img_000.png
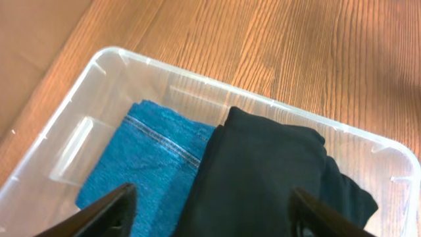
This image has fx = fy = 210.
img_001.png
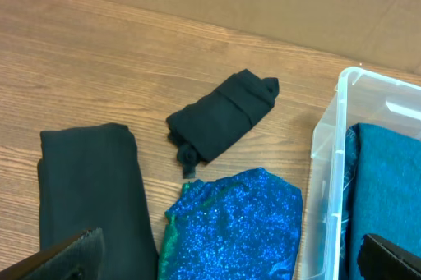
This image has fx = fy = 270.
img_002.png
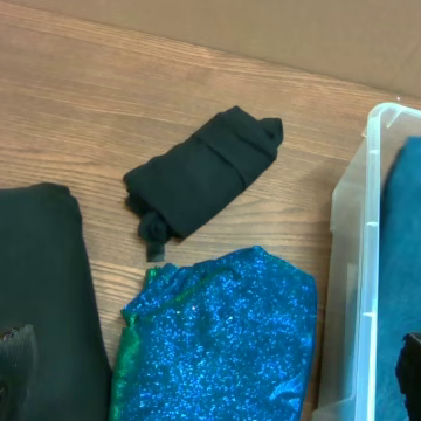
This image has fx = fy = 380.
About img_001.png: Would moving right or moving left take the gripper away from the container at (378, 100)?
left
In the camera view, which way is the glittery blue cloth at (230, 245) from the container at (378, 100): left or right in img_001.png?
left
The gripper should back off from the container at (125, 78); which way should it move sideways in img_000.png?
right
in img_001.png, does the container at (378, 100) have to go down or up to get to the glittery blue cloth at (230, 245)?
down
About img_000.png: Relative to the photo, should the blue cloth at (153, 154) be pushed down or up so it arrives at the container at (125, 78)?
up
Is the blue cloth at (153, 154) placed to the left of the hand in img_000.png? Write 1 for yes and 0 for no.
1
